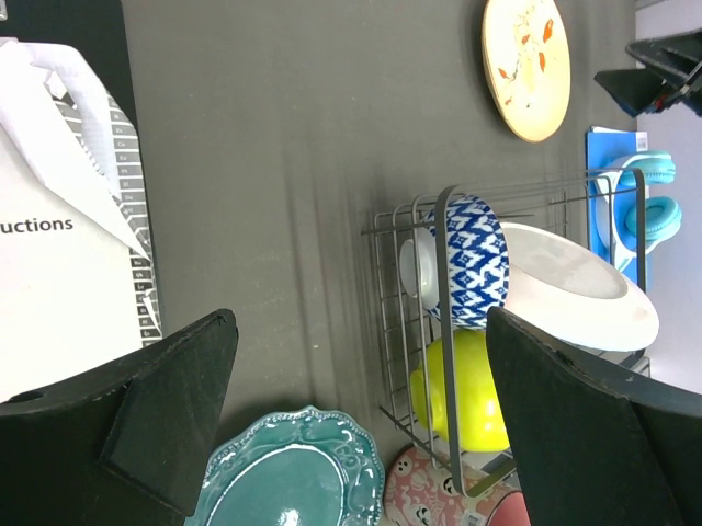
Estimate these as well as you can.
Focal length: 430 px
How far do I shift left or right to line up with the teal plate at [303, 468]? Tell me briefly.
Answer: Close to 5 centimeters left.
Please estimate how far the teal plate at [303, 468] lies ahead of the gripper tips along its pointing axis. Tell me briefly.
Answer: 2 centimeters forward.
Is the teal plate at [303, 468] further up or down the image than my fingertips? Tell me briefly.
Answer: The teal plate at [303, 468] is further down in the image.
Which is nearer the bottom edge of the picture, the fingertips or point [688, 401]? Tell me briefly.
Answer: Point [688, 401] is closer to the bottom edge than the fingertips.
